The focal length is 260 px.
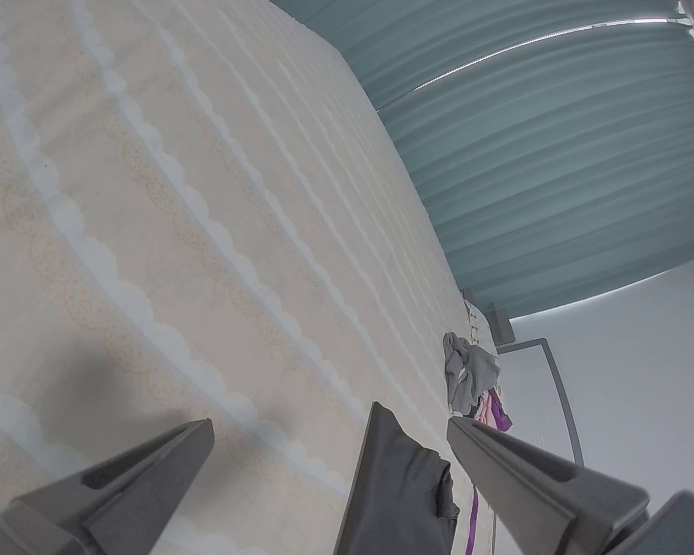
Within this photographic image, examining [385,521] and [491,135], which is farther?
[491,135]

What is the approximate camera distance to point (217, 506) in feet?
0.318

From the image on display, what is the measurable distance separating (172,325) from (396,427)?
26.0 centimetres

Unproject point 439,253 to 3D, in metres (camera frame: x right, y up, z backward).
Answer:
(0.427, 0.116, -1.161)

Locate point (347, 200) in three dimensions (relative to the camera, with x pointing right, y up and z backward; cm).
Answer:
(0.2, 11.6, -38.1)

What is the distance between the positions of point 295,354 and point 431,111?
157.4cm

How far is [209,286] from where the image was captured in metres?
0.148

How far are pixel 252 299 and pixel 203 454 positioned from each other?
0.371 ft

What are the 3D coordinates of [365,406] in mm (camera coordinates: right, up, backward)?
(21, -136, -252)

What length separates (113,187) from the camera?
0.353 feet

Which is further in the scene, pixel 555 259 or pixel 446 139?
pixel 555 259

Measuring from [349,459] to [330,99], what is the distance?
2.106 feet

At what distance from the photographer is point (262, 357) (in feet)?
0.540

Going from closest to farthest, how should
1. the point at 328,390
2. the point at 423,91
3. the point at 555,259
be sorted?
the point at 328,390, the point at 423,91, the point at 555,259

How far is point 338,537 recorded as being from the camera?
153mm

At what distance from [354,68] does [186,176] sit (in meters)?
1.599

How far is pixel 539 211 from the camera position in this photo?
53.60 inches

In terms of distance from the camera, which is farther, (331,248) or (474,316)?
(474,316)

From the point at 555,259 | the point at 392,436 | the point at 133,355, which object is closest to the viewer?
the point at 133,355

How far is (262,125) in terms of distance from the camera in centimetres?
25.1

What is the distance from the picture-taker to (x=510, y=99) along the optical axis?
111.8 centimetres

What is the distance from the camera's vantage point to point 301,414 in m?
0.175

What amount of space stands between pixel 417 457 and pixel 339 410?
0.157 m
